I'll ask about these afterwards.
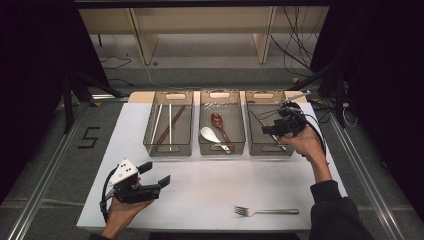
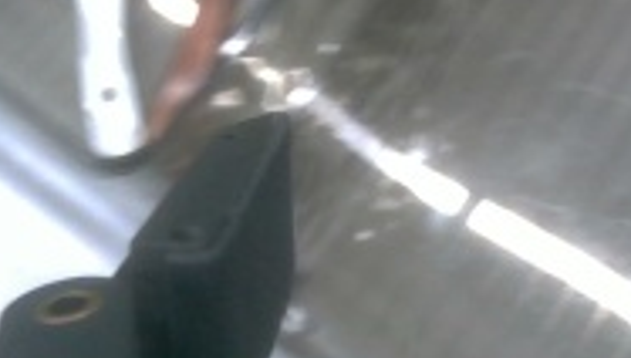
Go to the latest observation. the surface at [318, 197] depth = 9.2 in.
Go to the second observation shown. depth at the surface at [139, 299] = 2.8 in.
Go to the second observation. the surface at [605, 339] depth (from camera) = 8.1 in.
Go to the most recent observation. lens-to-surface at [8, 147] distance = 10.4 in.
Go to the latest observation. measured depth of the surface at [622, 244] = 8.3 in.
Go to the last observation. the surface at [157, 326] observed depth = 2.9 in.
